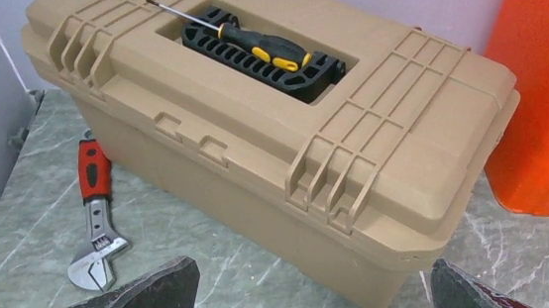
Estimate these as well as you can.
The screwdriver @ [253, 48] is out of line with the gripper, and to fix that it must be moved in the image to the right.
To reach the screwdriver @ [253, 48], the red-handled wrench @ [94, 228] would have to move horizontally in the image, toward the right.
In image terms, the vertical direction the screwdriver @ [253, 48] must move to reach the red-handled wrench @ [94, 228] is down.
